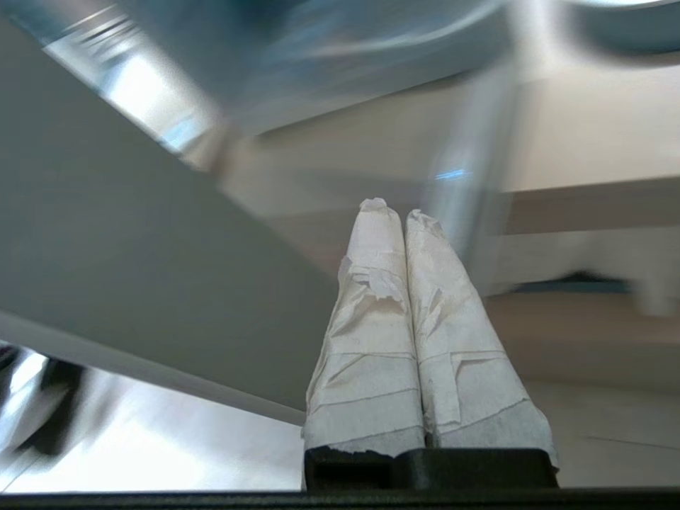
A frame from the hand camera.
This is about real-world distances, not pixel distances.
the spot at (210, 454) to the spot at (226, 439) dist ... 0.09 m
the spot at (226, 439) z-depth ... 1.63 m
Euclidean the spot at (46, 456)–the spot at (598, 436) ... 2.11 m
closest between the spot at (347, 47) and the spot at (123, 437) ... the spot at (347, 47)
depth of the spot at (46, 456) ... 1.98 m
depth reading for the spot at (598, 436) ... 1.06 m
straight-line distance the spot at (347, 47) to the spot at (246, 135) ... 0.18 m
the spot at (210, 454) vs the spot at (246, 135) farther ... the spot at (210, 454)
